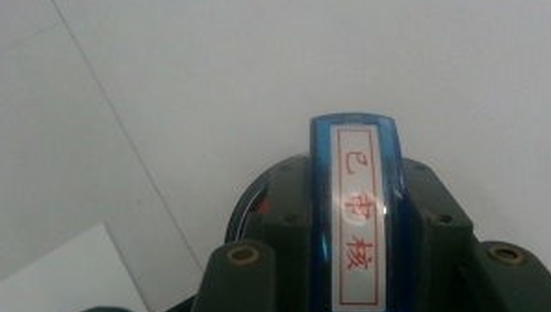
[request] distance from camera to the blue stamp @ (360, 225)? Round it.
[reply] I'd say 3 in.
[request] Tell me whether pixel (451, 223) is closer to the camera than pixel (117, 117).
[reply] Yes
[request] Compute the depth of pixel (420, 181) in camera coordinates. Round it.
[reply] Pixel (420, 181) sits about 3 in away.
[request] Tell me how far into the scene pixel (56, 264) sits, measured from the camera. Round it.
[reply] It's about 6 in away.
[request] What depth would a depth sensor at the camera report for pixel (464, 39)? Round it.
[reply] The camera is 7 in from pixel (464, 39).
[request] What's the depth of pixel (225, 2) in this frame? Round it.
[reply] Estimated at 7 in.
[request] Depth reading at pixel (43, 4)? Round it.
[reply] Around 8 in.
